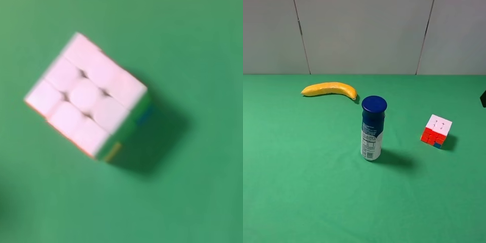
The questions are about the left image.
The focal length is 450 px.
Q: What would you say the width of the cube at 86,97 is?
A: Approx. 74 millimetres
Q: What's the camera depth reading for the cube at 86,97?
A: Approx. 288 millimetres
